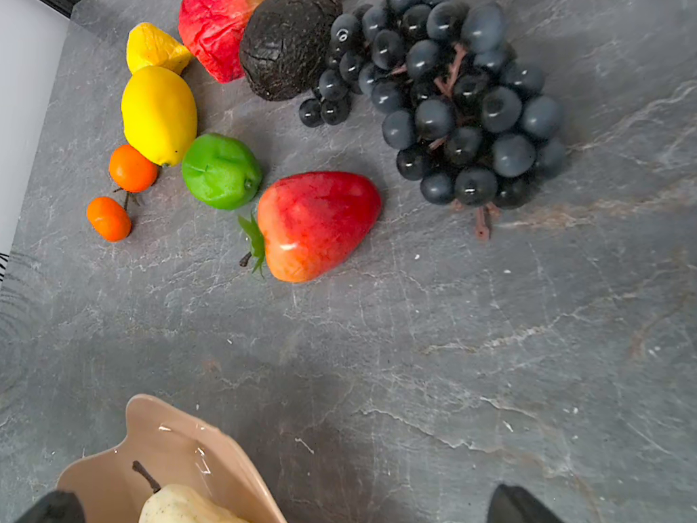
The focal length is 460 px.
From the wrist camera's view, on which side of the gripper, right or left, could another object sit without sharing the yellow lemon @ (151, 48)'s side?
Right.

From the camera's view, which side of the gripper is the yellow lemon @ (151, 48) on, left or right?
Left.

Hooking the dark fruit @ (512, 150) and towing it rightward across the picture would take it which way, toward the centre or away from the centre?
Away from the centre.

If you pull the dark fruit @ (512, 150) toward the centre of the photo, on which side of it are you, right or left?
Left.

Which is nearer to bumping into the bottom border of the picture: the dark fruit @ (512, 150) or the yellow lemon @ (151, 48)?
The dark fruit.

To touch the dark fruit @ (512, 150), would the camera have to travel farther than the yellow lemon @ (151, 48) is from it?
No.

